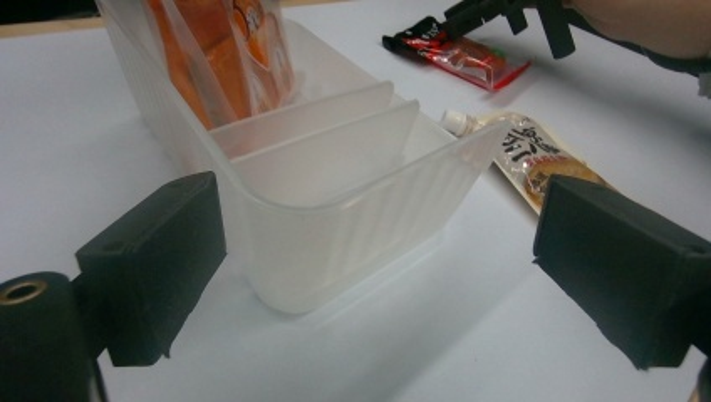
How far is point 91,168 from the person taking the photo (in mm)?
229

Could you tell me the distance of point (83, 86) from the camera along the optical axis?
0.29m

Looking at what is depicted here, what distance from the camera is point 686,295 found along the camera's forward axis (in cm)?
6.2

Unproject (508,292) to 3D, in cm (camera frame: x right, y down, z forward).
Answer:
(8.9, 5.3, 21.0)

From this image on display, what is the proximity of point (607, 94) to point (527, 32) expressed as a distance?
169 mm

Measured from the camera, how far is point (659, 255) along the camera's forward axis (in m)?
0.06

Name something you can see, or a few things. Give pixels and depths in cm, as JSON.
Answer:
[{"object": "divided bin", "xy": [336, 208], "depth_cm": 11.2}]

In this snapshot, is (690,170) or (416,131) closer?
(416,131)

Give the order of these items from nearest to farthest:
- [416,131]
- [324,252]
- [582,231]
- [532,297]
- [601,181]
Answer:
[582,231] < [324,252] < [532,297] < [416,131] < [601,181]

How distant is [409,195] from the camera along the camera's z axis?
14.7 cm

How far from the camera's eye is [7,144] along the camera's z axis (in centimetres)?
23.2

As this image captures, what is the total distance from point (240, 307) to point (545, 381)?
0.506 feet

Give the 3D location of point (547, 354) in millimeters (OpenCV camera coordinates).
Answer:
(99, 79, 187)

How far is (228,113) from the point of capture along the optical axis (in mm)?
182

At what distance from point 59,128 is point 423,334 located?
0.27m

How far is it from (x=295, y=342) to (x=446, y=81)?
1.022ft

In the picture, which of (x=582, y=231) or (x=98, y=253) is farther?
(x=582, y=231)

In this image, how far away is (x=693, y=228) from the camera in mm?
274
